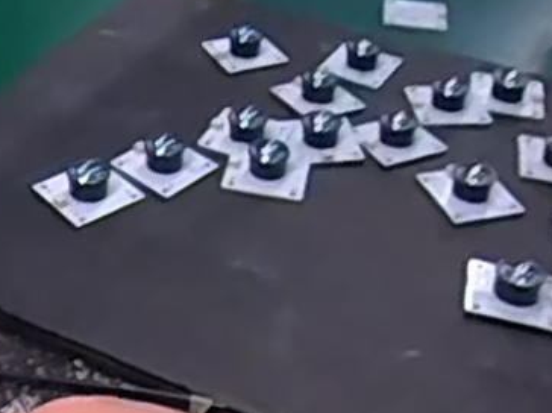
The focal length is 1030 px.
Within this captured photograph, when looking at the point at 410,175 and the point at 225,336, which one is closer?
the point at 225,336

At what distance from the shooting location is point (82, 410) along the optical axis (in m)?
0.338

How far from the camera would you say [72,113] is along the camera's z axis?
622mm

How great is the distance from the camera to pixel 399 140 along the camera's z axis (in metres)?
0.614

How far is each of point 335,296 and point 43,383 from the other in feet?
0.484

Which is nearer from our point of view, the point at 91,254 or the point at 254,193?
the point at 91,254

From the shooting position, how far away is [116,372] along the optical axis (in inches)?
17.76

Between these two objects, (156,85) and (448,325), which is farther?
(156,85)

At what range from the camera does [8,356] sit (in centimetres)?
45.8

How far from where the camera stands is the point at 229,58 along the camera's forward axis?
675 millimetres

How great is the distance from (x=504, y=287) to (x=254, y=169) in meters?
0.148

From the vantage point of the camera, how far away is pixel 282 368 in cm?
45.8

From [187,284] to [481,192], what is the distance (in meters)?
0.176

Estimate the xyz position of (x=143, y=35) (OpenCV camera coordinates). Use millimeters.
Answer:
(-91, -117, 702)

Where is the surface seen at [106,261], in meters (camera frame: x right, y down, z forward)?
(-0.083, 0.027, 0.505)

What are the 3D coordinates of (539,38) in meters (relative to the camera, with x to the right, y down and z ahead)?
(0.226, -0.145, 0.915)

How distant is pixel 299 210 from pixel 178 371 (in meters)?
0.136

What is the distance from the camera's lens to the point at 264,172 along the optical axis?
1.866 feet

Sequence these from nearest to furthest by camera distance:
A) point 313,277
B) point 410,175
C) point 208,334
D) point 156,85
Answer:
point 208,334, point 313,277, point 410,175, point 156,85

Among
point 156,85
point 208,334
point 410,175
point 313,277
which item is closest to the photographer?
point 208,334

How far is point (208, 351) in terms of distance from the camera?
0.461m

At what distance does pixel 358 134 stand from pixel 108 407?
311mm

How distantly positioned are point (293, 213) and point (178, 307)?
98 millimetres
